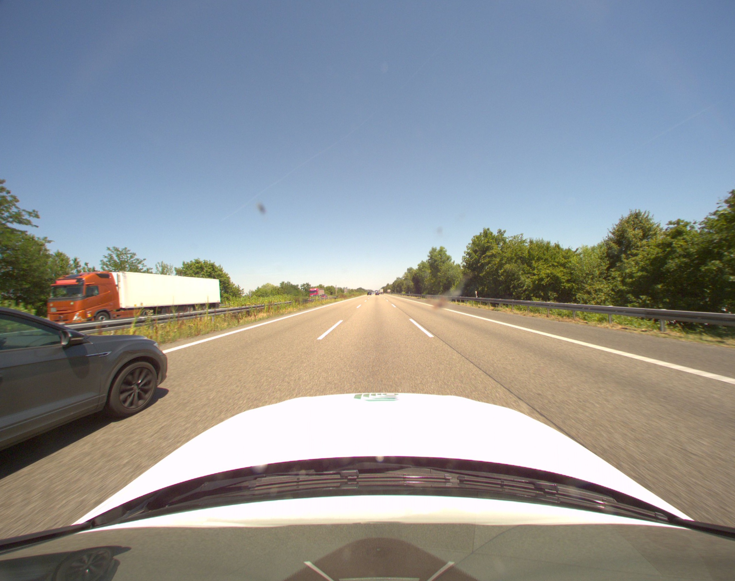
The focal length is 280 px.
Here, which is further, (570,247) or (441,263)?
(441,263)

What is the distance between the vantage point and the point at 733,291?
11028 mm

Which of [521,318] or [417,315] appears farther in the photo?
[417,315]

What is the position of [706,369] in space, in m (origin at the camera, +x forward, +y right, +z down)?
(4.96, 6.01, 1.43)

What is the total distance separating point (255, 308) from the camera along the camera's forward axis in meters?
17.6

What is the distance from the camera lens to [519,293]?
2468cm

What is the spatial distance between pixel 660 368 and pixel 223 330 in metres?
13.4

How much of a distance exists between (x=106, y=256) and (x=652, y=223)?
5869cm

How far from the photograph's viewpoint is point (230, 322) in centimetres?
1364

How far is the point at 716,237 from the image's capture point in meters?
11.5

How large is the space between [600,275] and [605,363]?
20882 millimetres

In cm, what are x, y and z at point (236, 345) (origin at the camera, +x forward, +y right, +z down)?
(823, -406, 167)

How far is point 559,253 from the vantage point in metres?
24.3

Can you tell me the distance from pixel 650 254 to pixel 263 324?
2018cm

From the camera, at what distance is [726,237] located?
11.3m

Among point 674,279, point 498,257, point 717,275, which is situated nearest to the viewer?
point 717,275

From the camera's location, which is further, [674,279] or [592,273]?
[592,273]

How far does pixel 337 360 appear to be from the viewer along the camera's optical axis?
20.3ft

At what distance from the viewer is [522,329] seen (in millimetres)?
10236

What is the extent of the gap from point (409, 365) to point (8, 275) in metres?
42.7

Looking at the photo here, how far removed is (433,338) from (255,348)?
5.24 metres

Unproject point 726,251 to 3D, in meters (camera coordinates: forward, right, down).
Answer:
(11.25, 14.49, -1.51)

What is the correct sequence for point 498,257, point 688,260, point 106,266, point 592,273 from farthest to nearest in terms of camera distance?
1. point 106,266
2. point 498,257
3. point 592,273
4. point 688,260
